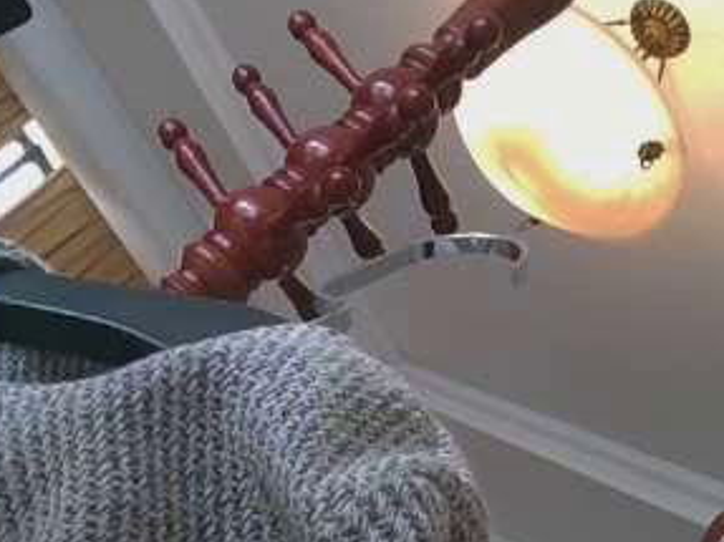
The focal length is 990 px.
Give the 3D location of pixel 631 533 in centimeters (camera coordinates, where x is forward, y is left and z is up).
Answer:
(362.2, -99.7, -97.2)

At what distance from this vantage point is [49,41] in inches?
170.82

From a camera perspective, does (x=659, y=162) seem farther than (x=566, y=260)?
No

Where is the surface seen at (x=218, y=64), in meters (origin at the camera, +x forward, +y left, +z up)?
(3.791, 0.545, 0.775)

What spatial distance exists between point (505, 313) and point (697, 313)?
0.87m

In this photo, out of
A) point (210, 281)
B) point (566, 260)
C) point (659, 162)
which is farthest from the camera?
point (566, 260)

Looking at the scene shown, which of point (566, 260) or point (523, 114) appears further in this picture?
point (566, 260)

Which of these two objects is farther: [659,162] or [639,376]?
[639,376]

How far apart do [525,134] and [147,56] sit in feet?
7.68

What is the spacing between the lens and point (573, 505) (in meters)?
3.83

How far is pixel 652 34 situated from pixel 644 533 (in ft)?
6.62

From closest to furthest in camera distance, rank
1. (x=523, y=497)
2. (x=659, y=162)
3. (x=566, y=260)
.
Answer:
(x=659, y=162)
(x=566, y=260)
(x=523, y=497)

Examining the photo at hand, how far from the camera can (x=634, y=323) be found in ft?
9.84

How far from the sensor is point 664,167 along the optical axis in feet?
6.10

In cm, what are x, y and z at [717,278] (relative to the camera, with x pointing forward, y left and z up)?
(259.6, -91.6, -2.4)

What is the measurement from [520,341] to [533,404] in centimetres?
36.4

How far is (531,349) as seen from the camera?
11.629ft

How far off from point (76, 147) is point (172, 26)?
1260mm

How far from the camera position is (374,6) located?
290.0 cm

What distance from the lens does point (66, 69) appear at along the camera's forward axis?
4.42 meters

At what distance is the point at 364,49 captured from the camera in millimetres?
3050

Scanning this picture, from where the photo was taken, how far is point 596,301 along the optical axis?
3062mm

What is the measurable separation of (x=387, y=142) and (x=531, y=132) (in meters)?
1.14
